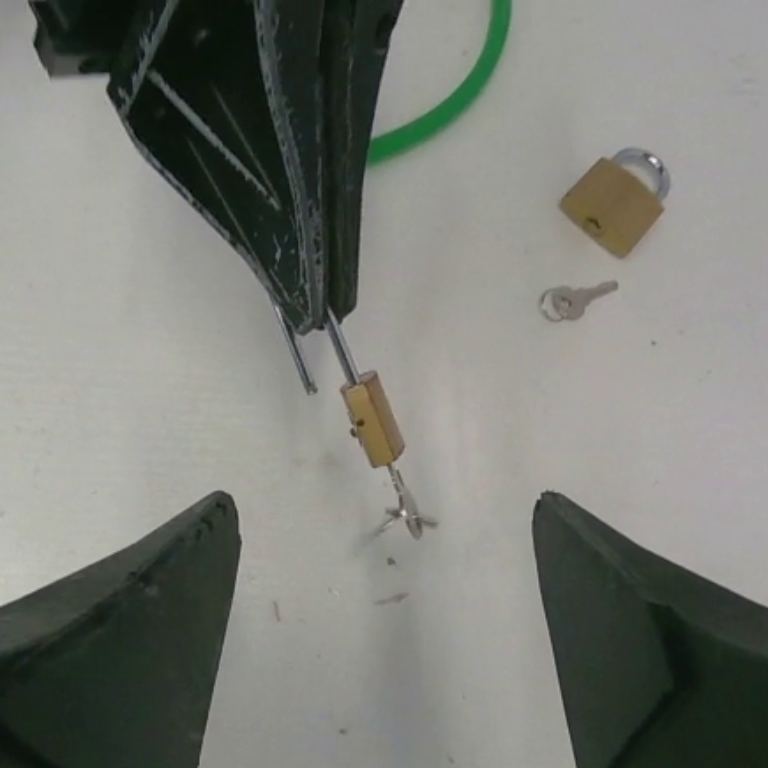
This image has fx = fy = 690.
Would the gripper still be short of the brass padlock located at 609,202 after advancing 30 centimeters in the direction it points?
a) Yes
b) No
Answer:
b
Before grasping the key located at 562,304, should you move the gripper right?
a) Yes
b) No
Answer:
a
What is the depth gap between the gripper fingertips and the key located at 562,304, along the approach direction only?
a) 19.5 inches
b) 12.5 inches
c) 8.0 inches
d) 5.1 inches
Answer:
c
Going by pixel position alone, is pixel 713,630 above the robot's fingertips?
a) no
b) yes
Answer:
a
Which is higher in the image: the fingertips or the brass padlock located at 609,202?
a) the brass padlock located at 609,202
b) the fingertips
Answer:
a
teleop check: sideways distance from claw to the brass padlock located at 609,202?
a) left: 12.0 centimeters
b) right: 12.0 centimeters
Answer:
b
